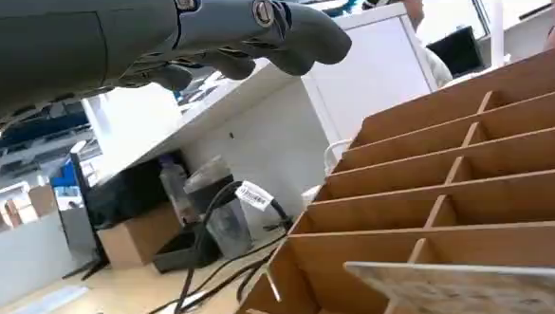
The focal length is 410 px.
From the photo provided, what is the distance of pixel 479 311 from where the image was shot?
0.085 m

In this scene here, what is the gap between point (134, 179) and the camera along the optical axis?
38.61 inches

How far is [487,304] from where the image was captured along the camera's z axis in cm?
8.0

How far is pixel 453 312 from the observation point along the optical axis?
9.2 cm

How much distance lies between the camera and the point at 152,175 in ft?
3.278

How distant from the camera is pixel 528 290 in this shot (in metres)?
0.068

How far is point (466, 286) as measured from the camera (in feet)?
0.252

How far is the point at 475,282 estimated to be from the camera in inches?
2.90
